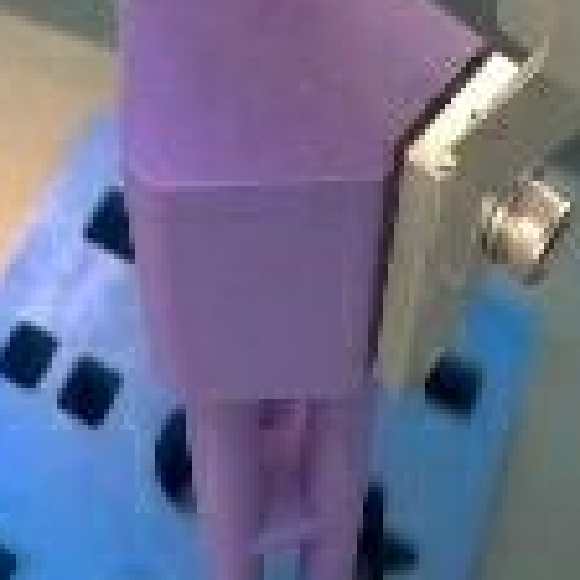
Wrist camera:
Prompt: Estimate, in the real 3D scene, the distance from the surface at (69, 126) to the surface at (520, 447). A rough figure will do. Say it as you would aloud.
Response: twenty-nine centimetres

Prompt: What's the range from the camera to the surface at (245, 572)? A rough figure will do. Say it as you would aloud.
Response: nineteen centimetres

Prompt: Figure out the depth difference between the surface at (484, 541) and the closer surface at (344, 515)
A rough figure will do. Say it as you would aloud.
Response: seventeen centimetres

